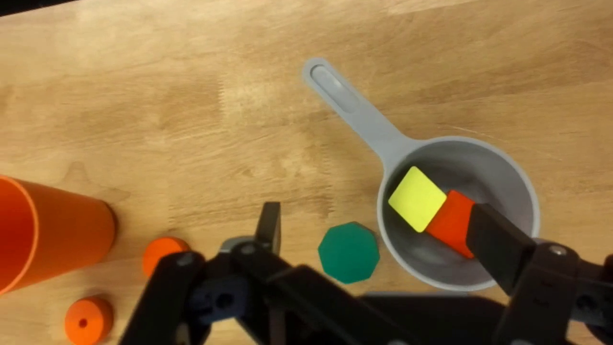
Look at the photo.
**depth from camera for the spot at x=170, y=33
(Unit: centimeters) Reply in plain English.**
The camera is 30.7 cm from the spot at x=170, y=33.

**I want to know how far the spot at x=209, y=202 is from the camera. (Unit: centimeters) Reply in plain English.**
About 28.3 cm.

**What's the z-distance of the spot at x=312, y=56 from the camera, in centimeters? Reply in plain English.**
28.3 cm or so.

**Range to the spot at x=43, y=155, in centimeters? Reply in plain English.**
The depth is 31.3 cm.

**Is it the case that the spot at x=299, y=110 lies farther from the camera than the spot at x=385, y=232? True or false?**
True.

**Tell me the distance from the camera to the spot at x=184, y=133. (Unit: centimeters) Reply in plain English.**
29.3 cm from the camera.

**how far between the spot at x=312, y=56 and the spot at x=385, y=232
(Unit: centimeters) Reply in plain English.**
It comes to 15.8 cm.

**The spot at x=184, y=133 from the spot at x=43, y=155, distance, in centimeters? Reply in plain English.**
roughly 13.4 cm

